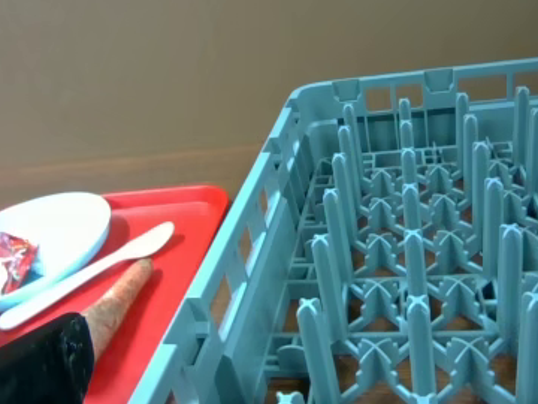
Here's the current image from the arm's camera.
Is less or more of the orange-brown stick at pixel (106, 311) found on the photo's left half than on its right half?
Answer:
more
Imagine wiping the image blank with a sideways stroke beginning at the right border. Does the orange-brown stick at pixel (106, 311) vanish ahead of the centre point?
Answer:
no
